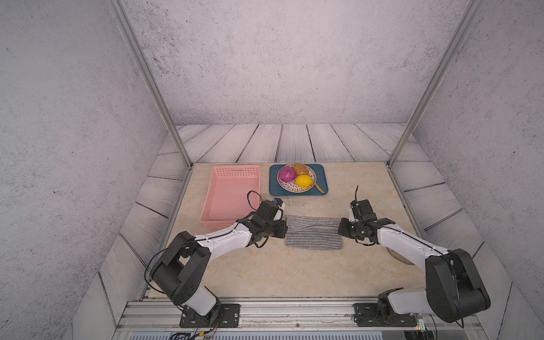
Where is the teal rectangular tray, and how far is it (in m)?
(320, 170), 1.187 m
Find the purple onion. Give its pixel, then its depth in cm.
(287, 173), 109.5 cm
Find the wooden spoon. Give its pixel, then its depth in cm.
(316, 186), 112.7 cm
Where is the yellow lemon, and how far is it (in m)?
(304, 180), 1.095 m
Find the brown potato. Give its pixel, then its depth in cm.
(300, 169), 114.4 cm
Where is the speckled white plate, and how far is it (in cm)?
(297, 178), 111.1 cm
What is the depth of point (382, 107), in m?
1.011
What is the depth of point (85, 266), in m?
0.603
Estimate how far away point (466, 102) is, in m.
0.771
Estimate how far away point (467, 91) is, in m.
0.765
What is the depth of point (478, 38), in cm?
72.1
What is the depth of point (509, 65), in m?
0.627
